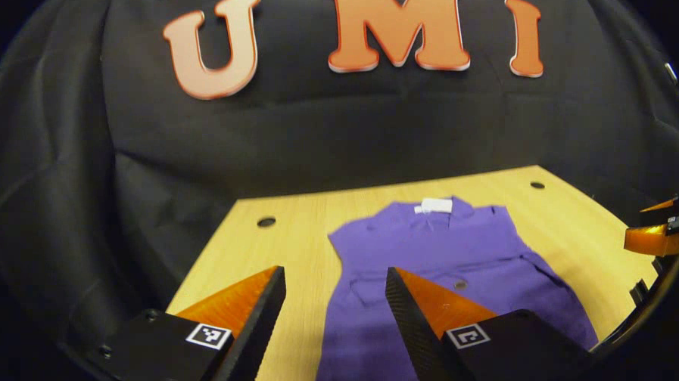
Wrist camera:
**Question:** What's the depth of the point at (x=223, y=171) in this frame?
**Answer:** The point at (x=223, y=171) sits about 660 mm away.

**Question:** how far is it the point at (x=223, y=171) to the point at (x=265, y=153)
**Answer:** Around 152 mm.

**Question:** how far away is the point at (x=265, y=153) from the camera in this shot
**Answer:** The depth is 637 mm.

